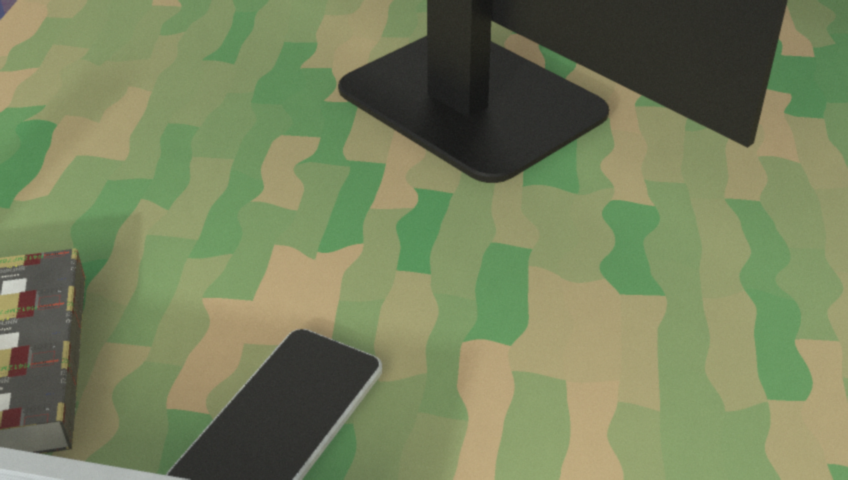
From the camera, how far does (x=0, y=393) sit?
0.694 meters

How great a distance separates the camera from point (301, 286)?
813mm

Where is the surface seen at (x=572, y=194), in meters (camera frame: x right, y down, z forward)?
(0.125, -0.038, 0.897)

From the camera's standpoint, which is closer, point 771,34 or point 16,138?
point 771,34

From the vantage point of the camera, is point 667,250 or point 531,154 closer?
point 667,250

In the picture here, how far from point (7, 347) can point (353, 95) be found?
1.333 ft

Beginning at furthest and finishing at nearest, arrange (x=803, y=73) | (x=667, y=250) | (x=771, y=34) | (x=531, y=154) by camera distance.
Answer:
(x=803, y=73) → (x=531, y=154) → (x=667, y=250) → (x=771, y=34)

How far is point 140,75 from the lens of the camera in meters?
1.047

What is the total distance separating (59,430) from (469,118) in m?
0.458

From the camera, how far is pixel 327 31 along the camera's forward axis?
3.641ft

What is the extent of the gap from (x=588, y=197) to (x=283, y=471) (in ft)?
1.201

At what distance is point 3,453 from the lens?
0.600m

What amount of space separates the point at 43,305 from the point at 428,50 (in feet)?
1.343

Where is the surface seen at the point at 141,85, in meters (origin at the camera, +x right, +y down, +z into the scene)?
(-0.274, -0.150, 1.033)

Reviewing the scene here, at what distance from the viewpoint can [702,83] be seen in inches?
30.84

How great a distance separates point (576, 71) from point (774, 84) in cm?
19.0

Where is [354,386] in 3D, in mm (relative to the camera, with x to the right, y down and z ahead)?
(-47, 100, 725)

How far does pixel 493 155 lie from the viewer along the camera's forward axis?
3.031 ft

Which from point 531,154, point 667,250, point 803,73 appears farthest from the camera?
point 803,73

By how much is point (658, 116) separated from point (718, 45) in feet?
0.754

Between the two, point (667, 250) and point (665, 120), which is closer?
point (667, 250)

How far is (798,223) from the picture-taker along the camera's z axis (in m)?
0.866

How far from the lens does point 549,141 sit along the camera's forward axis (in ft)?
3.081
